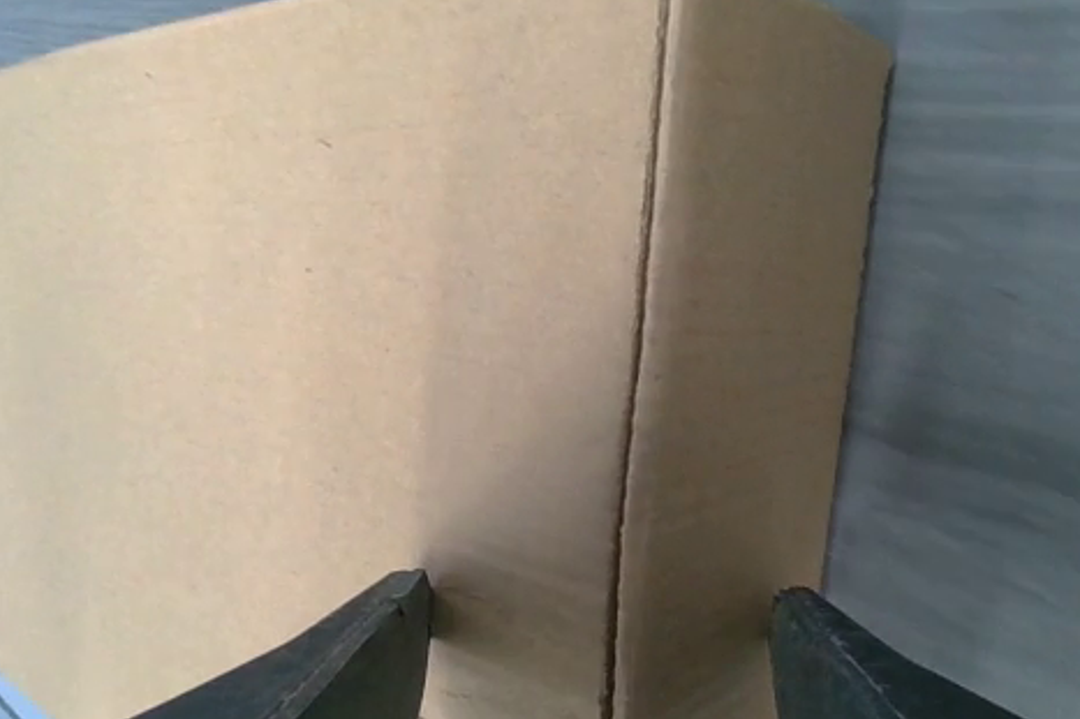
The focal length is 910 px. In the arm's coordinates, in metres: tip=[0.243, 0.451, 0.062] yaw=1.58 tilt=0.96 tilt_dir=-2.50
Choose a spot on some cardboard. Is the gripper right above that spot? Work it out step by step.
Cardboard: pixel (454, 267)
Where the gripper would land: (597, 605)
Gap right in the image ≈ -0.017 m
Gap up in the image ≈ 0.054 m
Image right, in the arm's axes = (cos(yaw), sin(yaw)) = (cos(1.58), sin(1.58)) = (-0.009, 1.000)
Image up, in the arm's axes = (-sin(yaw), cos(yaw)) = (-1.000, -0.009)
Move = gap right * image right + gap up * image up = -0.017 * (-0.009, 1.000) + 0.054 * (-1.000, -0.009) = (-0.054, -0.017) m
Goal = tip + move = (0.243, 0.451) + (-0.054, -0.017) = (0.189, 0.434) m
Distance to move = sqrt((-0.054)^2 + (-0.017)^2) = 0.057 m
Lined up (within 0.02 m)? 0.057 >= 0.02, so no
